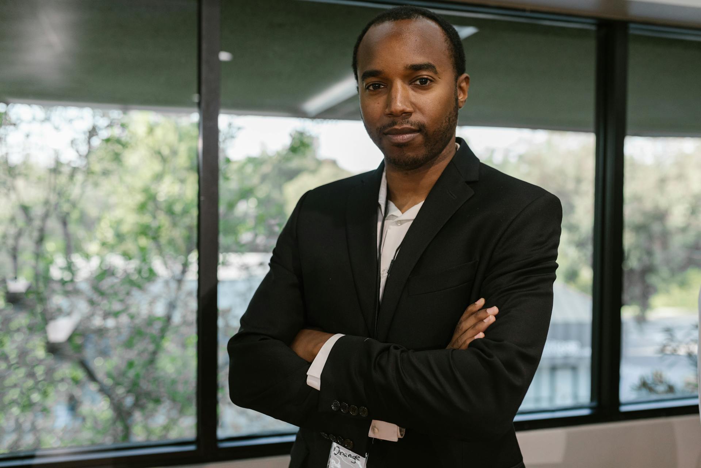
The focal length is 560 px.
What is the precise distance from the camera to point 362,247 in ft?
4.72

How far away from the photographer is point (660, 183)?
284cm

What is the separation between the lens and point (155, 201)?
2.28 m

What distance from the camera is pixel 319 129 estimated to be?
7.91ft

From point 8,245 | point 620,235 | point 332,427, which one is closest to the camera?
point 332,427

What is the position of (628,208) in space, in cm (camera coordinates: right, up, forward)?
(139, 12, 279)

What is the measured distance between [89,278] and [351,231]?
1290 mm

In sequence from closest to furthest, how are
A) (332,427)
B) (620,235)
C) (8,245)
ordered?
(332,427) → (8,245) → (620,235)

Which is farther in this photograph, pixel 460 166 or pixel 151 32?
pixel 151 32

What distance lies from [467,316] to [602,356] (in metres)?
1.71

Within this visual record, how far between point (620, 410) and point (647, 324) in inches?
18.5

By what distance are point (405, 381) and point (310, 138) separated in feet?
4.76

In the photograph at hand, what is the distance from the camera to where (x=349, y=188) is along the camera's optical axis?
1604 millimetres

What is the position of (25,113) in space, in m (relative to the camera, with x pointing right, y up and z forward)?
(-1.25, 0.46, 2.14)

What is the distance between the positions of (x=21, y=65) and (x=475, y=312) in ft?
6.49

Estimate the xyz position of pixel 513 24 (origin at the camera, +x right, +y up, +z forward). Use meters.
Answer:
(0.77, 0.99, 2.65)

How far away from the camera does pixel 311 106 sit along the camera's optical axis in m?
2.40

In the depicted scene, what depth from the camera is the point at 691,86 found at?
2906mm

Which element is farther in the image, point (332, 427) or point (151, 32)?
point (151, 32)

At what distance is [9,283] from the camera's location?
2141mm

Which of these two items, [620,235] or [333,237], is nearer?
[333,237]

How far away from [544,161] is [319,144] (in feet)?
3.62

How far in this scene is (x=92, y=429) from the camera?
2.22 metres
